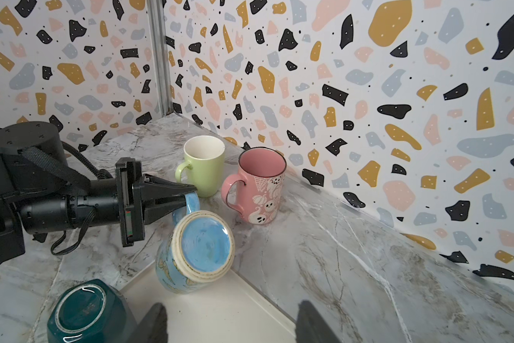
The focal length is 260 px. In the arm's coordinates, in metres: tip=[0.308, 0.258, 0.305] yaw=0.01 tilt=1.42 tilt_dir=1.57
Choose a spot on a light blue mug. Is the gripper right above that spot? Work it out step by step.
Light blue mug: pixel (197, 251)
Where the gripper would land: below the picture
Gap right in the picture ≈ -0.032 m
Gap up in the picture ≈ 0.149 m
Picture right, in the arm's axes = (cos(yaw), sin(yaw)) = (cos(0.01), sin(0.01)) = (1.000, 0.010)
Picture up, in the arm's axes = (-sin(yaw), cos(yaw)) = (-0.010, 1.000)
Move = gap right × picture right + gap up × picture up = -0.032 × (1.000, 0.010) + 0.149 × (-0.010, 1.000) = (-0.033, 0.149) m
Goal = tip + move = (0.308, 0.258) + (-0.033, 0.149) = (0.275, 0.407) m
Distance to move = √((-0.033)² + 0.149²) = 0.153 m
Lined up (within 0.02 m)? 0.153 ≥ 0.02, so no
